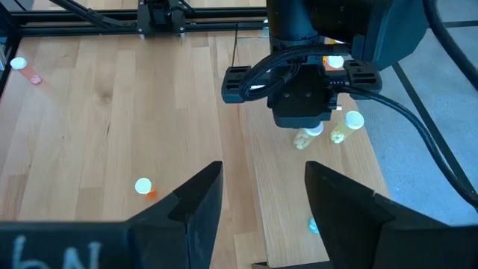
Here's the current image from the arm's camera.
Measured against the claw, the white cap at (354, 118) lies right.
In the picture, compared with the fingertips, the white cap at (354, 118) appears higher.
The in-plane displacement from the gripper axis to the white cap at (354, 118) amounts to 155mm right and 45mm down.
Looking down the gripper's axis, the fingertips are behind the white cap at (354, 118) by 228mm.
